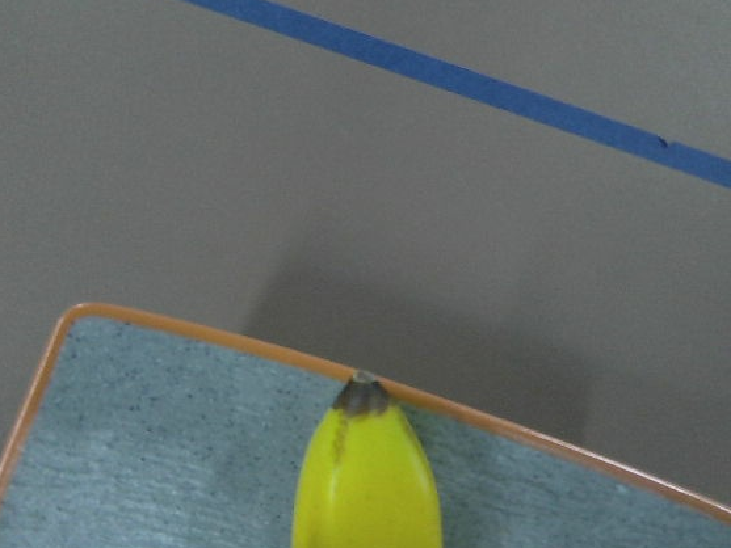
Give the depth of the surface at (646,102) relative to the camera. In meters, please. 0.232m
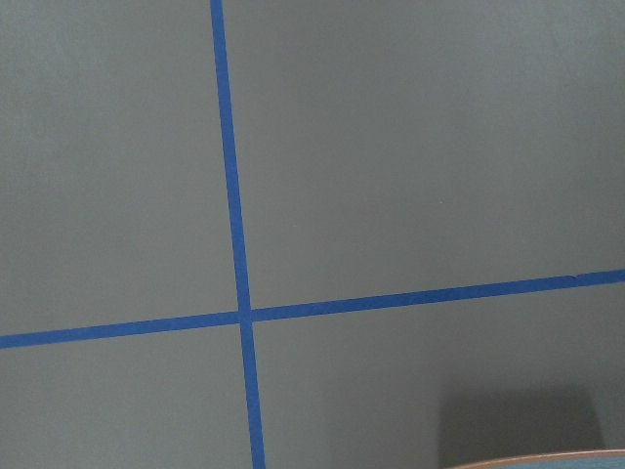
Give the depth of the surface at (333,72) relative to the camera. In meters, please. 0.380m
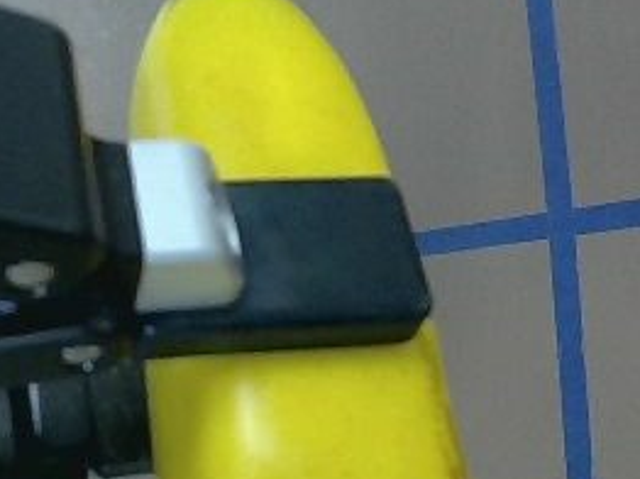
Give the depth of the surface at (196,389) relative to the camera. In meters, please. 0.147m
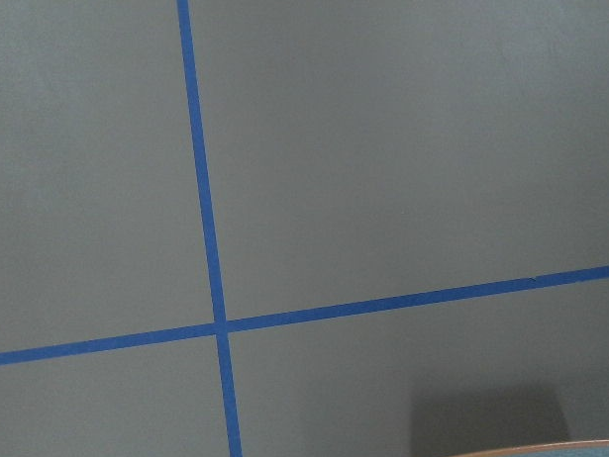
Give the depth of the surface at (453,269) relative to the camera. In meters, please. 0.393m
